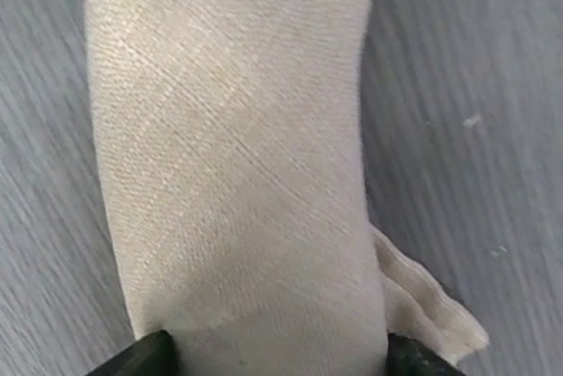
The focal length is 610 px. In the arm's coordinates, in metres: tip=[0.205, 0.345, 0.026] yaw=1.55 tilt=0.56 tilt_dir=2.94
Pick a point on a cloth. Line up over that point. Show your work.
Cloth: pixel (226, 25)
Where the gripper would land: (277, 352)
Offset right in the picture ≈ -0.011 m
Offset up in the picture ≈ 0.074 m
Picture right, in the arm's axes = (cos(yaw), sin(yaw)) = (cos(1.55), sin(1.55)) = (0.021, 1.000)
Picture up, in the arm's axes = (-sin(yaw), cos(yaw)) = (-1.000, 0.021)
Move = offset right * picture right + offset up * picture up = -0.011 * (0.021, 1.000) + 0.074 * (-1.000, 0.021) = (-0.074, -0.009) m
New position = tip + move = (0.205, 0.345) + (-0.074, -0.009) = (0.131, 0.336) m
Length of the move = sqrt((-0.074)^2 + (-0.009)^2) = 0.075 m
Already lined up (within 0.02 m)? 0.075 >= 0.02, so no
